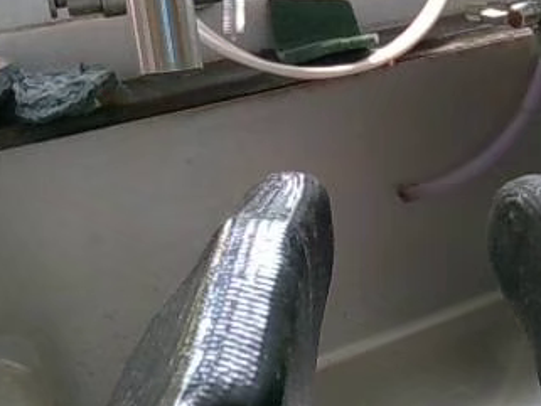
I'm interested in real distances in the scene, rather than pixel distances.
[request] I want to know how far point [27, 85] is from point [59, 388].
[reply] 198 millimeters.
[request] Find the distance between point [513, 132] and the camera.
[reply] 509 millimeters.
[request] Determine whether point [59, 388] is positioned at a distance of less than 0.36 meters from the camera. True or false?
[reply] False.
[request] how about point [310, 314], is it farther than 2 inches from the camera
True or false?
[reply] True.
